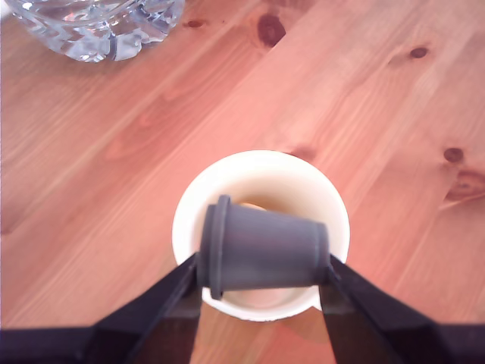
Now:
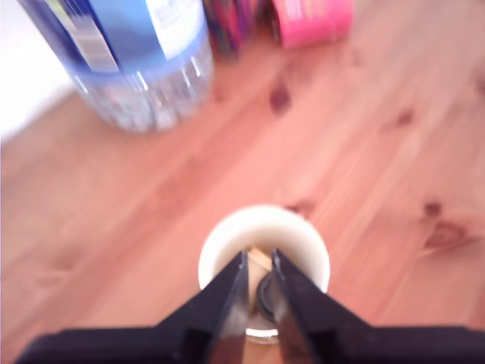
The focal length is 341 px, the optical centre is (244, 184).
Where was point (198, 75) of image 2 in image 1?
out of view
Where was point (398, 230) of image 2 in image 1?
[414, 180]
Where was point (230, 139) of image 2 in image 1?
[210, 72]
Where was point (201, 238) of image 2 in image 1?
[177, 193]
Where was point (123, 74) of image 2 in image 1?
out of view
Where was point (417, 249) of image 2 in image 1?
[437, 201]
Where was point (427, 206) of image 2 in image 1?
[447, 152]
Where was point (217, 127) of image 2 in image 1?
[193, 58]
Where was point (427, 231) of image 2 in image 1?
[448, 181]
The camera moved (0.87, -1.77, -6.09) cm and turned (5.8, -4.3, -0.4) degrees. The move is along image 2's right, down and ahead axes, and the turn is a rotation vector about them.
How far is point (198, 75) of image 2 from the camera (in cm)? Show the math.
Match in image 1: out of view, so can't triangulate
Depth ~ 35.9 cm
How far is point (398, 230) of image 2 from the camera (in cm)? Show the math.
Match in image 1: (414, 180)
Lens distortion: small
Corrected for the turn = (414, 180) rotated by (-5.8, 4.3, 0.4) degrees = (448, 217)
Shift in x = 448 - 398 = 50 px
Pixels from centre = 448 - 244 = 204 px
Depth = (focal length * move right - pixels from centre * move ahead) / shift = (341 * 0.87 - 204 * (-6.09)) / 50 = (296.67 - (-1242.36)) / 50 = 1539.03 / 50 = 30.8 cm
